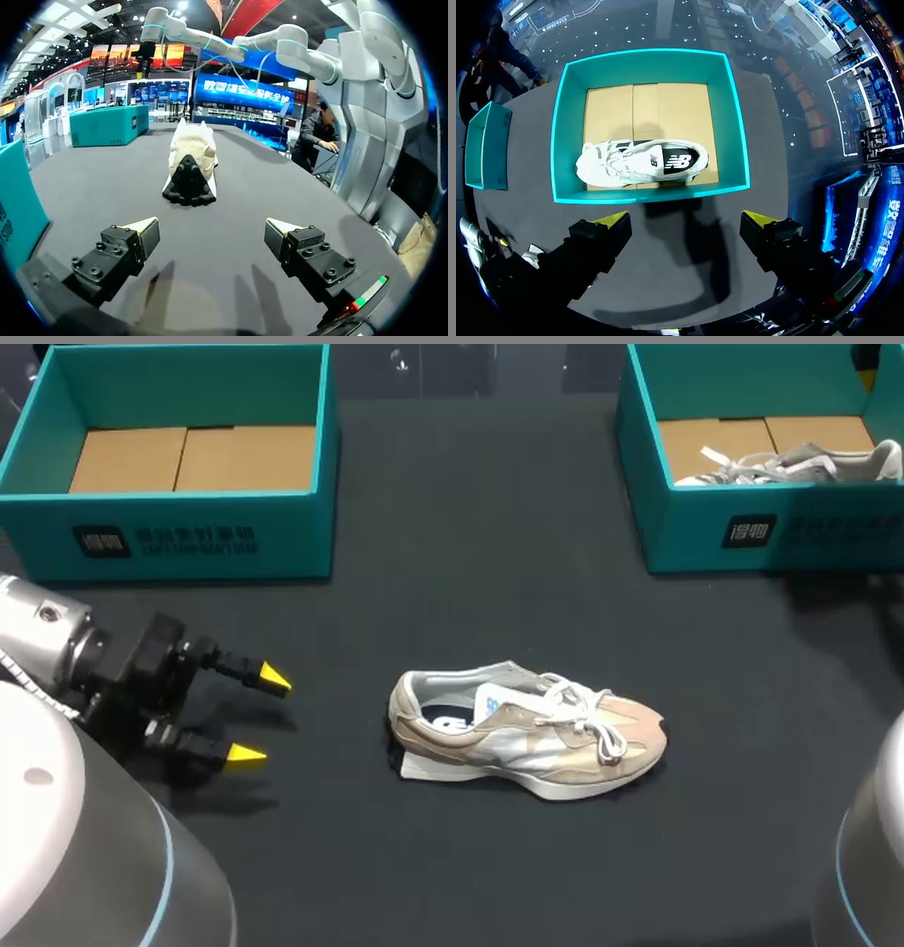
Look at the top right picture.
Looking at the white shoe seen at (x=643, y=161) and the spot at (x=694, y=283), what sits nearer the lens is the white shoe seen at (x=643, y=161).
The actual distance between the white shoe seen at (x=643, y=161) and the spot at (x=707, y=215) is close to 23.2 centimeters.
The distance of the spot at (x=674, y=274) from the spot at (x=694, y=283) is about 8.0 centimeters.
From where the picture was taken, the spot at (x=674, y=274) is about 37.6 centimeters away.
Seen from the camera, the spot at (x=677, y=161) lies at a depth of 33.6 centimeters.
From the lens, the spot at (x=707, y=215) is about 39.6 centimeters away.
